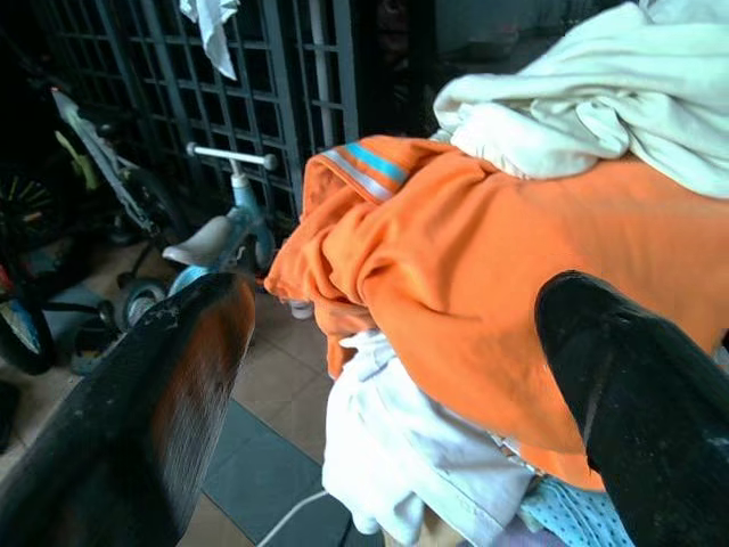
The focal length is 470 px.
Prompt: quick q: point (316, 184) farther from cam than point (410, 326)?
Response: Yes.

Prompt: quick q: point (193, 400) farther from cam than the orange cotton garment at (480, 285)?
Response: No.

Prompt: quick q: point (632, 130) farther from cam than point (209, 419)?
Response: Yes.

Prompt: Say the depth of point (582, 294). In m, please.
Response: Approx. 0.091 metres.

